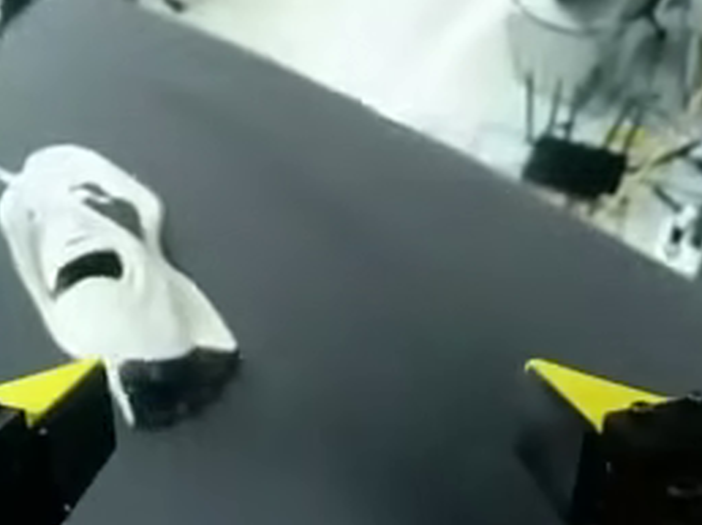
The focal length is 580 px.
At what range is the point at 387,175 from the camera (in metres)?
0.401

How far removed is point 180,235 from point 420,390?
226 mm

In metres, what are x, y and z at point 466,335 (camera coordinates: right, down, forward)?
(0.067, 0.044, 0.328)

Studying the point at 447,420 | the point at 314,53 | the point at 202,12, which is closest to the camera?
the point at 447,420

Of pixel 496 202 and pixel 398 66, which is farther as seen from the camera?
pixel 398 66

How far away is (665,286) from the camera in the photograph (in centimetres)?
29.9

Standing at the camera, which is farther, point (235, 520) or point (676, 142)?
point (676, 142)

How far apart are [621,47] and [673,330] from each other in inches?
34.16

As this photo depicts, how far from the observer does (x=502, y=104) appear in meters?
1.220

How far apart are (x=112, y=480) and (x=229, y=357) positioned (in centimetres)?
12.2

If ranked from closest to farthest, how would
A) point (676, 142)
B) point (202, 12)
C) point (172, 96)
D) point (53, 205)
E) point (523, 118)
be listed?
point (53, 205) < point (172, 96) < point (676, 142) < point (523, 118) < point (202, 12)

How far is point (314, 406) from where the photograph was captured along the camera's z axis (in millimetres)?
336

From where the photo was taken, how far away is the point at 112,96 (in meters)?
0.570

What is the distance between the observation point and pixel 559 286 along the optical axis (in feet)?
1.058

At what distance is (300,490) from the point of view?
0.313 metres

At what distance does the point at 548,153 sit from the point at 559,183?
7.6 centimetres

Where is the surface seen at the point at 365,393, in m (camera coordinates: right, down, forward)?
(0.009, 0.077, 0.331)

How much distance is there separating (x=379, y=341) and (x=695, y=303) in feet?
0.617

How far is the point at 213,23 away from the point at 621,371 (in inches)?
79.67

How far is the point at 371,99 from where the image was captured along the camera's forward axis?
1491 millimetres

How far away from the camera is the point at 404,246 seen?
0.370 m

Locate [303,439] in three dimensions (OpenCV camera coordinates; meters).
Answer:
(-0.027, 0.105, 0.328)

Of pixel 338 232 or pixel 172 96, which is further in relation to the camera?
pixel 172 96
